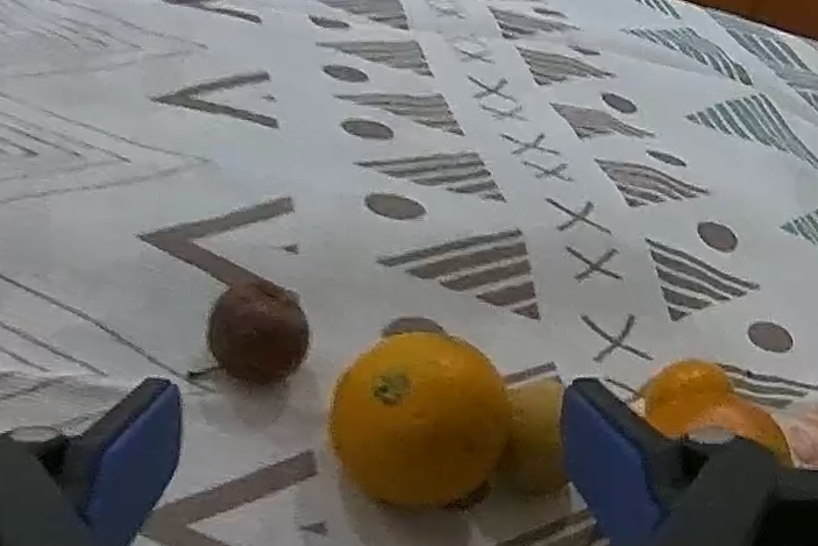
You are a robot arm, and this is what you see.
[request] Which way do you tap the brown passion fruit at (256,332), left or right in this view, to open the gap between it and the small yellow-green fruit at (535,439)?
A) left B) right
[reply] A)
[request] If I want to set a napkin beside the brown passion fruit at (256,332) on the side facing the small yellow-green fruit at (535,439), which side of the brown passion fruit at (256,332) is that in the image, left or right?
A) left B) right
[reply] B)
